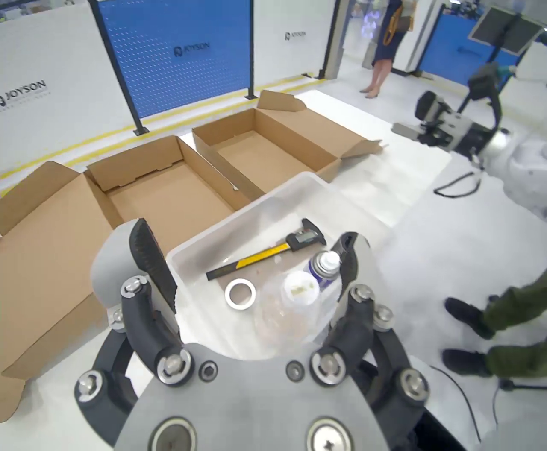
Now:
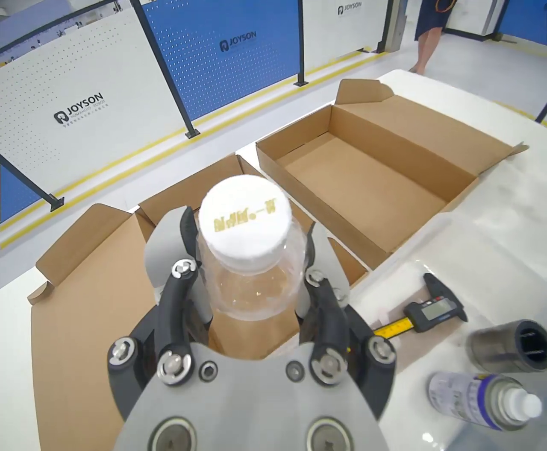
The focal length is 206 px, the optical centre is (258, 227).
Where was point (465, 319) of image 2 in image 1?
[324, 244]
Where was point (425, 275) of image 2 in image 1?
[303, 219]
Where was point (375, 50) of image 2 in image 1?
[317, 76]
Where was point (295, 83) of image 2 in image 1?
[246, 96]
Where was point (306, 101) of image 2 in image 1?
hidden
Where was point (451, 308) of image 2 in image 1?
[314, 236]
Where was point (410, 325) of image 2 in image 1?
[288, 247]
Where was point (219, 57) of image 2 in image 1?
[172, 61]
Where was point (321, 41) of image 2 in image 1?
[269, 61]
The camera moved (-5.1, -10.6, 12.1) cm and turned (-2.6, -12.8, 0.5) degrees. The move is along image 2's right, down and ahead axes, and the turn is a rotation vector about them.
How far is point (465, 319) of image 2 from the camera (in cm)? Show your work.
Match in image 1: (324, 244)
Lens distortion: too large to triangulate
Depth ≈ 24.3 cm
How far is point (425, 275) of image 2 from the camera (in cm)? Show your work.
Match in image 1: (303, 219)
Lens distortion: too large to triangulate
Depth ≈ 28.1 cm
